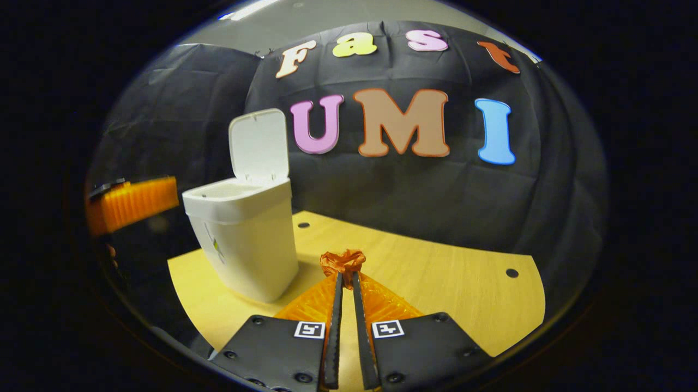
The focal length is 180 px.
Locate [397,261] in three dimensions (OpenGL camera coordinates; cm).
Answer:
(15.8, -16.0, -49.5)

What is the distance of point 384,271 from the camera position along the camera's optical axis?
454 millimetres

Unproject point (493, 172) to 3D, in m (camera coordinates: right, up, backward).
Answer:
(0.508, 0.157, -0.436)

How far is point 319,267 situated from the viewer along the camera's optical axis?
0.47m

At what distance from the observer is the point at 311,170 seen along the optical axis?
2.600 ft

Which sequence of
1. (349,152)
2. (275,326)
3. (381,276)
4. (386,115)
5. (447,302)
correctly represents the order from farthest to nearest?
(349,152) → (386,115) → (381,276) → (447,302) → (275,326)

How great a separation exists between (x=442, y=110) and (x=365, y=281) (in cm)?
64.0

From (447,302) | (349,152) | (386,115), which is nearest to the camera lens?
(447,302)

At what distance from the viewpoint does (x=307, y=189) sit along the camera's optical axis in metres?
0.84

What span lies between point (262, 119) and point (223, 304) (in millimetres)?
499

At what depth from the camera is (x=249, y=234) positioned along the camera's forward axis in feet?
0.82

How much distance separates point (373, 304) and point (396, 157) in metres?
0.60

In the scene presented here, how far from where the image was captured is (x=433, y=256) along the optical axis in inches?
19.97

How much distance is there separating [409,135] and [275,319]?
0.65m

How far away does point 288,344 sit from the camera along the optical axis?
0.05m

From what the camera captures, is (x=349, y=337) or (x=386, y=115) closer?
(x=349, y=337)

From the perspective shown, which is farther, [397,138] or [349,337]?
[397,138]

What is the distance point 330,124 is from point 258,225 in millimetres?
600

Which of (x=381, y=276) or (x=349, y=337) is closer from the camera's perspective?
(x=349, y=337)

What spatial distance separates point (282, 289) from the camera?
0.36 m

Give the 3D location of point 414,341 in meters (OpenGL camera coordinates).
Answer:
(0.030, -0.061, -0.052)

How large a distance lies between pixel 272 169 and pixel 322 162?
1.348 feet

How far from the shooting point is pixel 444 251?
0.53 m
